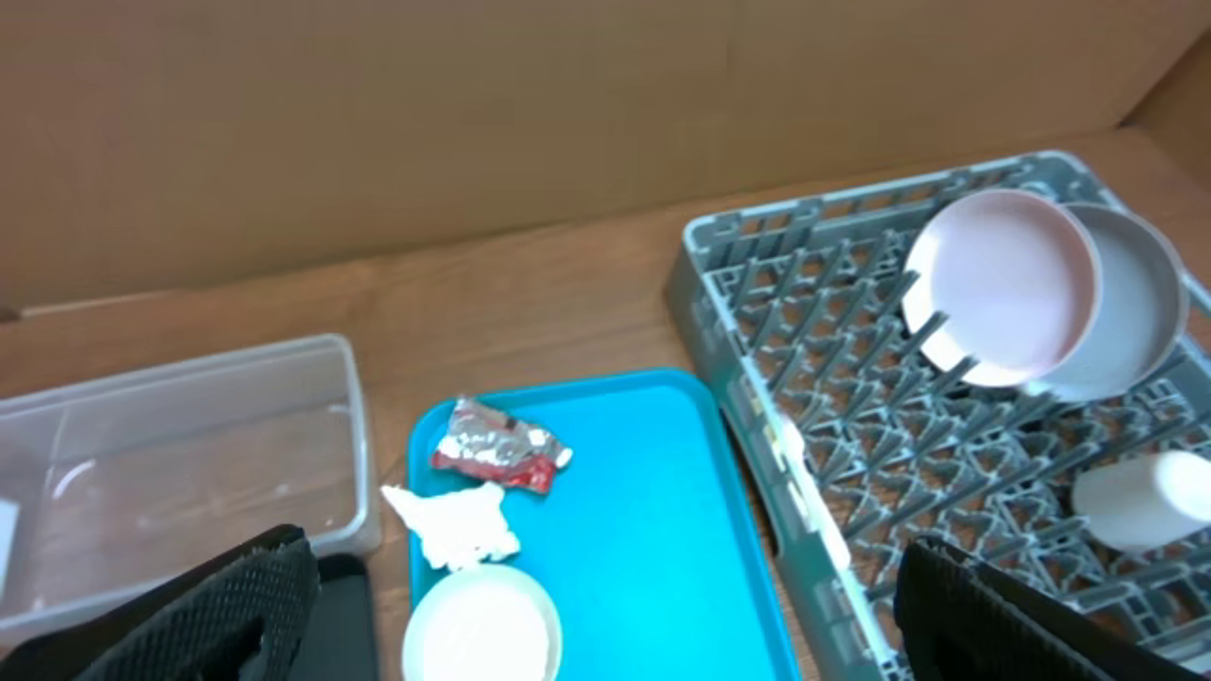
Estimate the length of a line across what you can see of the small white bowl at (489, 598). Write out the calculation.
Physical size ≈ 11.8 cm
Edges: (409, 622), (559, 622)
Size in the image = 559 − 409 = 150 px
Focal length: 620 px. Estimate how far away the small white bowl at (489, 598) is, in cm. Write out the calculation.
Depth = focal length × physical size ÷ size in the image = 620 × 11.8 ÷ 150 = 48.8 cm
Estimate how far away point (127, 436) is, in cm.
56.9
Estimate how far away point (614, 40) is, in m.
0.57
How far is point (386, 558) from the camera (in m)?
0.54
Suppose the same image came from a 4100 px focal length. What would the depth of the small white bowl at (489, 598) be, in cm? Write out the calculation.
Depth = focal length × physical size ÷ size in the image = 4100 × 11.8 ÷ 150 = 322.5 cm
